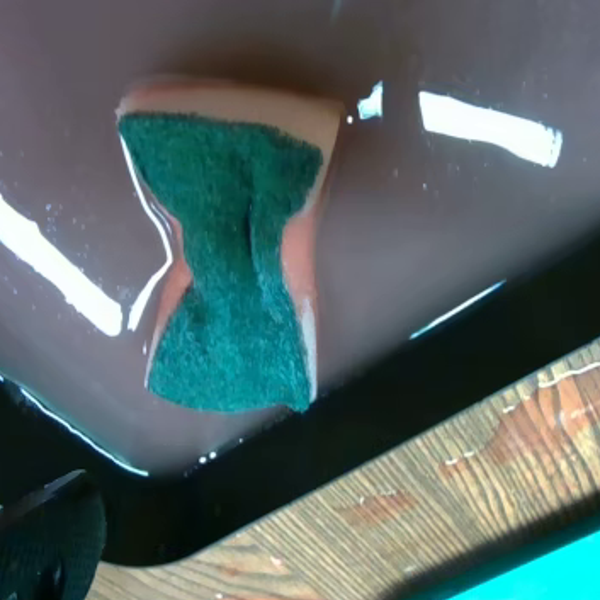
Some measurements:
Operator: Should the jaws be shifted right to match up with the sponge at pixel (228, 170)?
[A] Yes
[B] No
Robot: B
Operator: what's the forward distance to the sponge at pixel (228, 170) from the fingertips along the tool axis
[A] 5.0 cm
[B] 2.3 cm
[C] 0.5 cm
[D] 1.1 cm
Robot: A
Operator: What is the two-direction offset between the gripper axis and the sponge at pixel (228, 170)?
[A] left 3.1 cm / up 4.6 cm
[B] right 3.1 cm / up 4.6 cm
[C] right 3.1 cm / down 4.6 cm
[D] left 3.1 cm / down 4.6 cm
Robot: A
